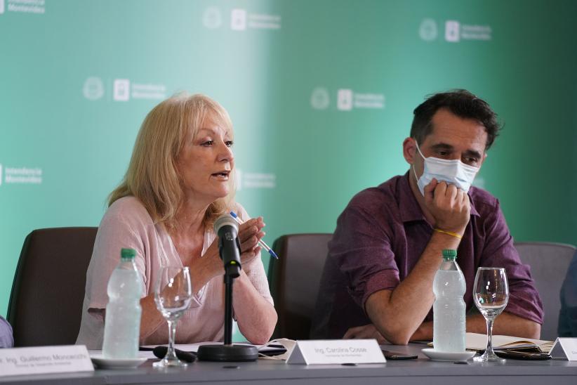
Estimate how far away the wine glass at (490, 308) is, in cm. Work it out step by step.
Edge pixels: (490, 267), (490, 361)
Actual size ~ 19.3 cm
Size in the image = 361 - 267 = 94 px
Focal length ~ 2180 px
Depth = focal length * actual size / size in the image = 2180 * 19.3 / 94 = 447.6 cm
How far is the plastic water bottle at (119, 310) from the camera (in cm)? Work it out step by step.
Edge pixels: (127, 247), (119, 359)
Actual size ~ 21.6 cm
Size in the image = sqrt((127 - 119)**2 + (359 - 247)**2) = 112 px
Depth = focal length * actual size / size in the image = 2180 * 21.6 / 112 = 420.4 cm
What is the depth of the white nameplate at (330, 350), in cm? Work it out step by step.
Edge pixels: (286, 360), (386, 359)
Actual size ~ 19.4 cm
Size in the image = sqrt((386 - 286)**2 + (360 - 359)**2) = 100 px
Depth = focal length * actual size / size in the image = 2180 * 19.4 / 100 = 422.9 cm
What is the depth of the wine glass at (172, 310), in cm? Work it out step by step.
Edge pixels: (174, 266), (172, 367)
Actual size ~ 19.5 cm
Size in the image = sqrt((174 - 172)**2 + (367 - 266)**2) = 101 px
Depth = focal length * actual size / size in the image = 2180 * 19.5 / 101 = 420.9 cm
